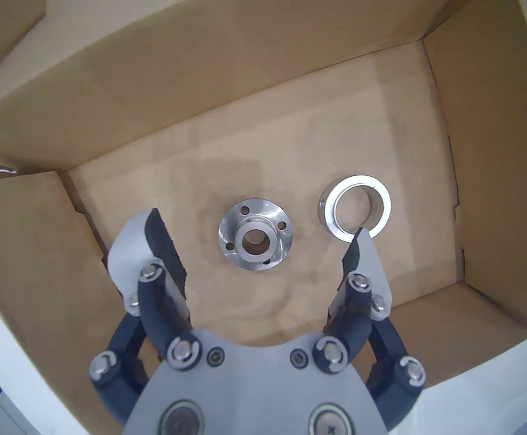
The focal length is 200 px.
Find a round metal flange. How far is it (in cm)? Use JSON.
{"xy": [264, 209], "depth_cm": 14.5}
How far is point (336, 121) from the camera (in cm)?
14.0
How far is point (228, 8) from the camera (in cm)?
8.0
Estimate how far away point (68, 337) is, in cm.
11.9
